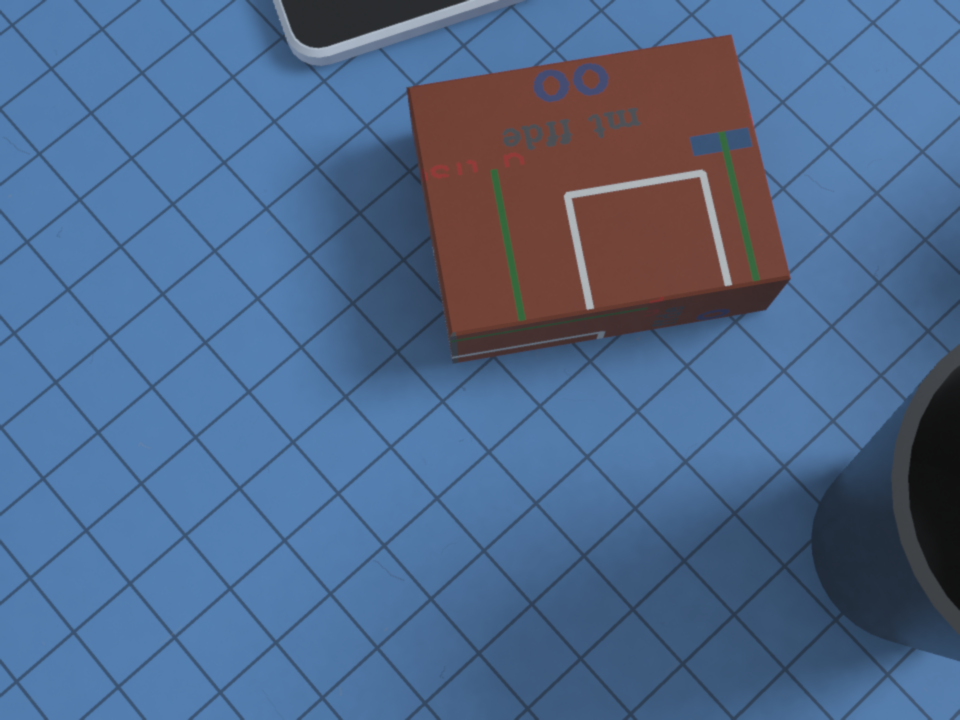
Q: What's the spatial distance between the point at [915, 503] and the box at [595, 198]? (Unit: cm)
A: roughly 11.4 cm
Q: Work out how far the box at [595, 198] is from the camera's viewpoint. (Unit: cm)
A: roughly 32.1 cm
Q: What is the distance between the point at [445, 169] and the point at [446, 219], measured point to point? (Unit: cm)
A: roughly 1.3 cm
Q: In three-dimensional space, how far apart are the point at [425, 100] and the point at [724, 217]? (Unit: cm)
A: roughly 8.1 cm
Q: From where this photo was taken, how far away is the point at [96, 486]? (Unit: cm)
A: roughly 33.5 cm
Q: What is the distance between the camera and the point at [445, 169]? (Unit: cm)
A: roughly 32.3 cm
